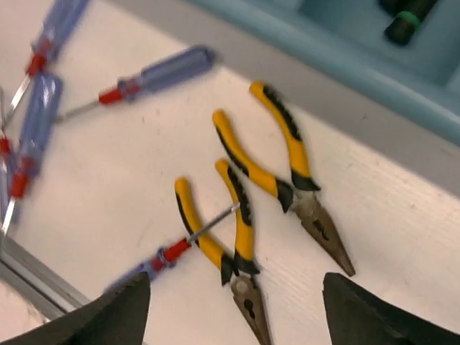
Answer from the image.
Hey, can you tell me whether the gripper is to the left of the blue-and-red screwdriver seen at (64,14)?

no

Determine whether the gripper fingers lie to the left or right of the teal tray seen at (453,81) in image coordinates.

left

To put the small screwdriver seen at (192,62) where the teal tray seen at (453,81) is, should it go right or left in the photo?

right

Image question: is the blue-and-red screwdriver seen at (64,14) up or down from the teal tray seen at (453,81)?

up

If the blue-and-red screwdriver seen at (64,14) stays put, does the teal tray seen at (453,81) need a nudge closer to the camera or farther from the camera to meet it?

farther

